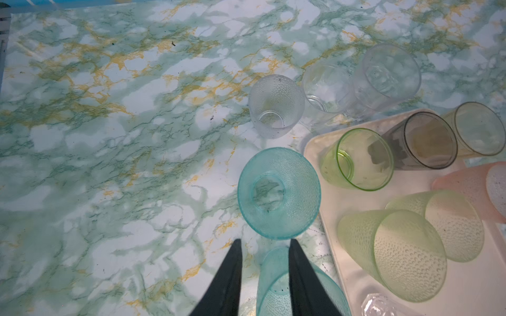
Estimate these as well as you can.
Left or right: which way does the teal tumbler at (x=278, y=187) travel to reach the tray at (x=473, y=291) in this shot?
Answer: Right.
For reaching the tray at (x=473, y=291), does the teal tumbler at (x=278, y=187) go up or down in the picture?
Answer: Down.
moving the gripper 0.09 m forward: do the fingertips end up past the teal tumbler at (x=278, y=187)?
Answer: No.
